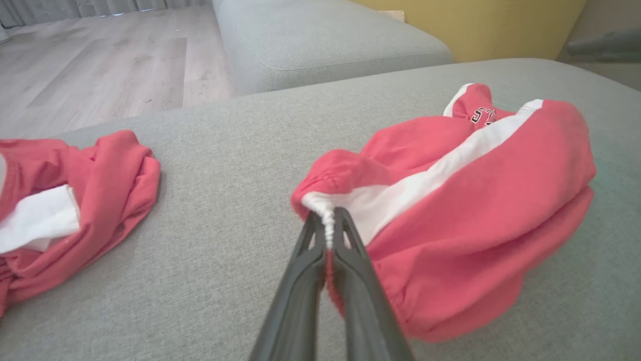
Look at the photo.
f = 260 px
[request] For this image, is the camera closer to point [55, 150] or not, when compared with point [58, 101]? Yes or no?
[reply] yes
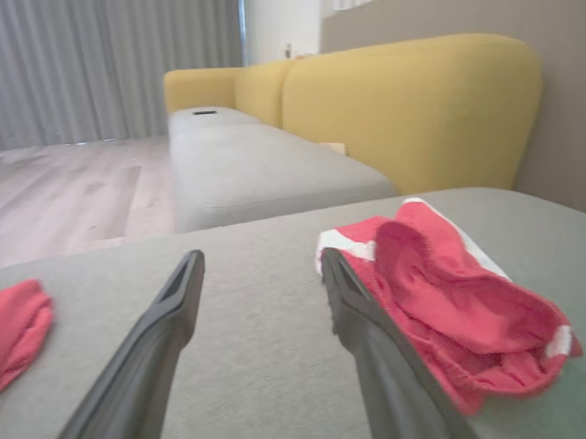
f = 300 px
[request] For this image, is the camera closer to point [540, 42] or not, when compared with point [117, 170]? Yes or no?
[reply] yes
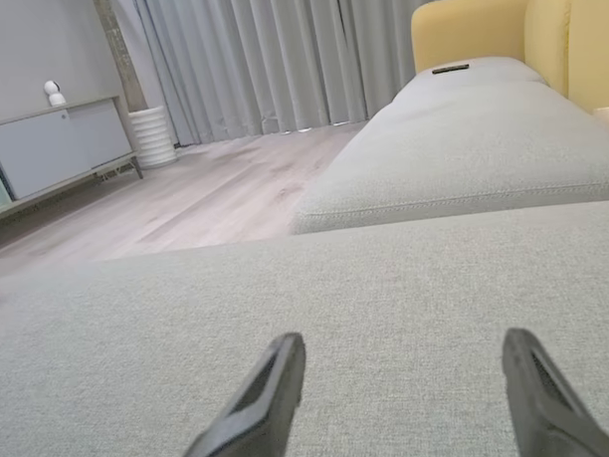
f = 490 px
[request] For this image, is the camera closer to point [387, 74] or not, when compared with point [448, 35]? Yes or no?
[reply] no
